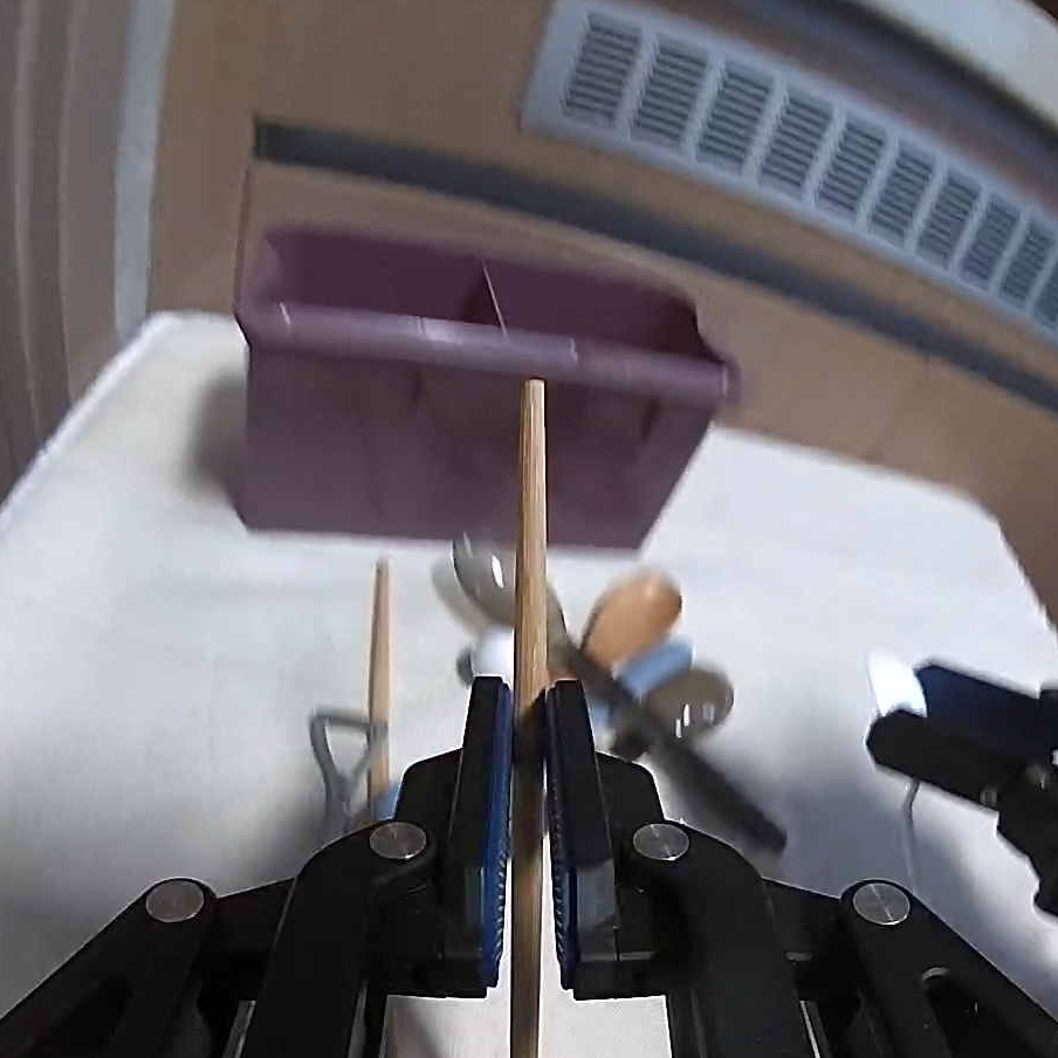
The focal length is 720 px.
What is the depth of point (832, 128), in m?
0.33
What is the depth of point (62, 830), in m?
0.17
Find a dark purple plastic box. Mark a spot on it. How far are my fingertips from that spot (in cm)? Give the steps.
Where the fingertips would meet: at (523, 694), depth ≈ 13.1 cm
Dark purple plastic box: at (392, 357), depth ≈ 23.5 cm
Ahead = object depth - fingertip depth = 23.5 - 13.1 = 10.4 cm
Right of the fingertips ≈ -4.4 cm
Down from the fingertips ≈ -8.5 cm
Straight-line distance = √(ahead² + right² + down²) = √(10.4² + (-4.4)² + (-8.5)²) = 14.1 cm
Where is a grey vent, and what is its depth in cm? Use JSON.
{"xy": [626, 77], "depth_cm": 32.5}
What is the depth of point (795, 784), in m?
0.26
